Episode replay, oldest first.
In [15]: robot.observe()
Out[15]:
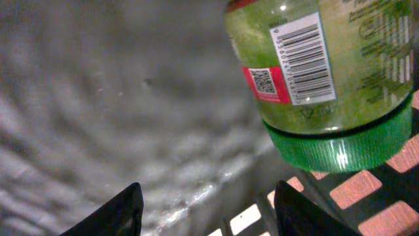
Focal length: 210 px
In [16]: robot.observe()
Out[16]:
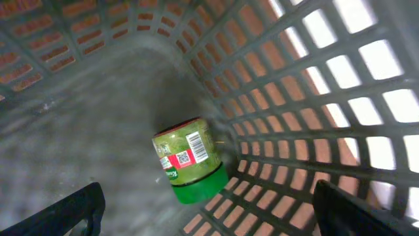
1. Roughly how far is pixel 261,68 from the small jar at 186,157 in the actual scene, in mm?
114mm
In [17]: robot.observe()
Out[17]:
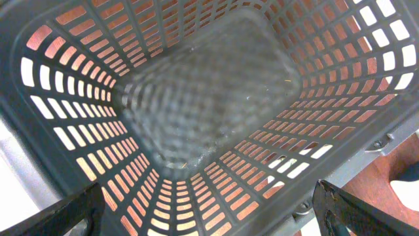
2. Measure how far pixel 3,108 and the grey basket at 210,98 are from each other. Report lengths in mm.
322mm
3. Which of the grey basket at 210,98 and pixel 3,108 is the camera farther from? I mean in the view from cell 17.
The grey basket at 210,98
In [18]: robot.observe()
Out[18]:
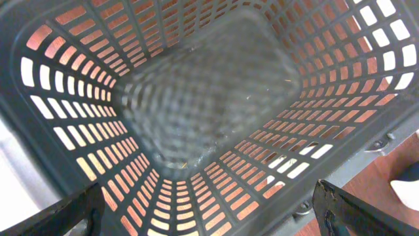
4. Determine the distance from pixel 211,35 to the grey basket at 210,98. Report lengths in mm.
134mm
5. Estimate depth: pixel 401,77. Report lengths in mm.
249mm
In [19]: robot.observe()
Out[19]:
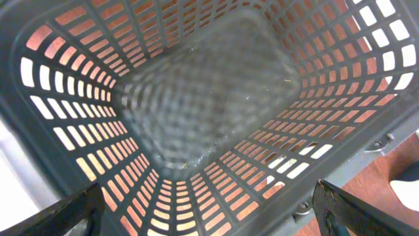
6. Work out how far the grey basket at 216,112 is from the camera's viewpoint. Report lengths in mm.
440mm
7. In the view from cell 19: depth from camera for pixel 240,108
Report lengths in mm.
448mm
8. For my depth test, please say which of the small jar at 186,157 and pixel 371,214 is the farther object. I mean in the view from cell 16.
The small jar at 186,157
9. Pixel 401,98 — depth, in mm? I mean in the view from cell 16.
134mm
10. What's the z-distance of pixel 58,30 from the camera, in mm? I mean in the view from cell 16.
178mm
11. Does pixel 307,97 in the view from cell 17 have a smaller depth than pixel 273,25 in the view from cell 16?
No
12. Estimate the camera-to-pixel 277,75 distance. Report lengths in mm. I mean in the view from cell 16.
192mm
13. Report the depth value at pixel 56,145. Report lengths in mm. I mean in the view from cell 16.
233mm
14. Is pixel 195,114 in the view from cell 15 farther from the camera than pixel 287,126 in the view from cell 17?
No
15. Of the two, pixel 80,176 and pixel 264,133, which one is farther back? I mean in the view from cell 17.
Pixel 264,133
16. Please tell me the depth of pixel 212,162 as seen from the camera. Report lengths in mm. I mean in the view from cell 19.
432mm
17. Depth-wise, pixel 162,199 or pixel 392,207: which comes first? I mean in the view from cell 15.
Pixel 392,207
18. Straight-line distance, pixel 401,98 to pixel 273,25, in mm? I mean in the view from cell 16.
98mm
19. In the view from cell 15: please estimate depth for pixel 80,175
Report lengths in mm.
150mm
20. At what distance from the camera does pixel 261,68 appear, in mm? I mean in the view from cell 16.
200mm
